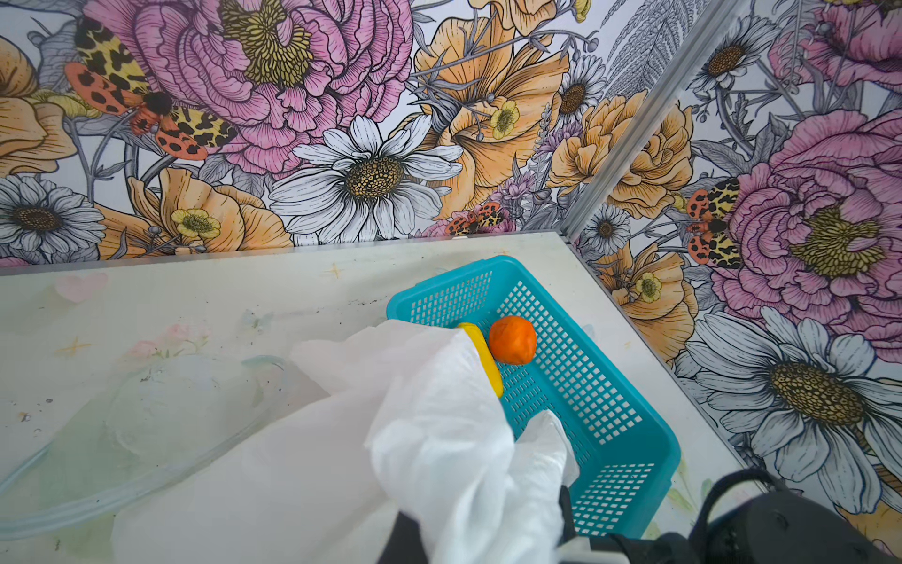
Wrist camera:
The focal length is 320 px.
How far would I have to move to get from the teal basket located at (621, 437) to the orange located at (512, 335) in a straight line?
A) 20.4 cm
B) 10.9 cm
A) 20.4 cm
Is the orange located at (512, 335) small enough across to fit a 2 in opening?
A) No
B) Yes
A) No
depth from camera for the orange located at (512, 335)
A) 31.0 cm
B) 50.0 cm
B) 50.0 cm
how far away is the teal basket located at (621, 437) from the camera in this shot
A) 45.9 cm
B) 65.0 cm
A) 45.9 cm
